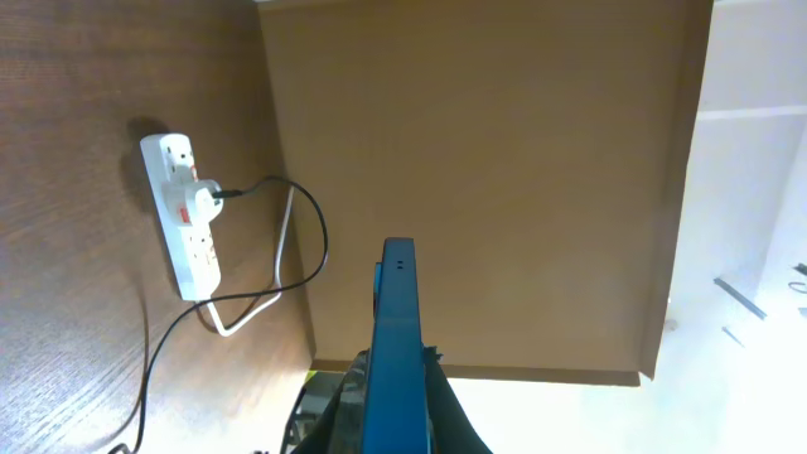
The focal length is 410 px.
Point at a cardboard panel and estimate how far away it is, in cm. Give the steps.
Location: (506, 150)
Opposite edges: (310, 192), (682, 192)
Size in pixels = 682 - 310 = 372 px
True size: about 73.7 cm
Depth = focal length * true size / size in pixels = 410 * 73.7 / 372 = 81.2 cm
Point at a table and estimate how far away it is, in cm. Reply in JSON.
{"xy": [240, 107], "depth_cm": 68.9}
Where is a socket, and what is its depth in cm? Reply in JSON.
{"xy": [183, 216], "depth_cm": 45.8}
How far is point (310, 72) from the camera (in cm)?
79.9
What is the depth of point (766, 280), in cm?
226.9
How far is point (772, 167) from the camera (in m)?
2.089
